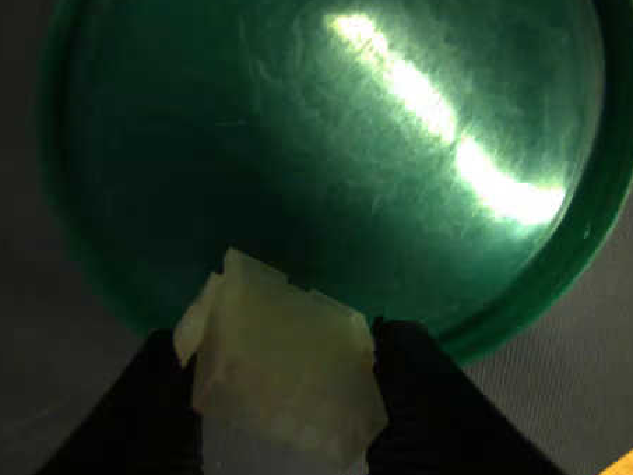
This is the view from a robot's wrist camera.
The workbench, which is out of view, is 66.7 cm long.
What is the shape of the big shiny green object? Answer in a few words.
Round, with a raised rim
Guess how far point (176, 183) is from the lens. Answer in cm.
Roughly 14.8 cm.
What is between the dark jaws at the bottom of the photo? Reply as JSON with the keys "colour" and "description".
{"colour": "pale yellowish", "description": "chunky piece with notched edges"}
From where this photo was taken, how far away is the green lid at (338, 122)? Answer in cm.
Close to 14.6 cm.
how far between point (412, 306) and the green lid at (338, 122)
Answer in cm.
The distance is about 3.9 cm.
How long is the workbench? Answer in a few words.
66.7 cm
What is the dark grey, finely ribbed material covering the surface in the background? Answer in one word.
Fabric
